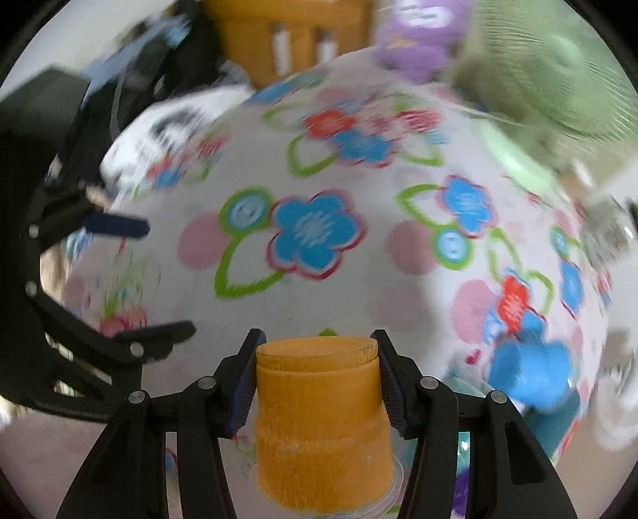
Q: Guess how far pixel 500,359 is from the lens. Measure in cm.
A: 17.1 cm
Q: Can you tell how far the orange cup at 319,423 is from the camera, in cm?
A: 7.2 cm
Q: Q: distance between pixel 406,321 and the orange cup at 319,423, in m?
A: 0.148 m
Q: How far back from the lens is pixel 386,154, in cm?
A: 25.0 cm
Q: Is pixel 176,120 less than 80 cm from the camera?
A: yes
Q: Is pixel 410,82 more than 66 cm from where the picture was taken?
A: no
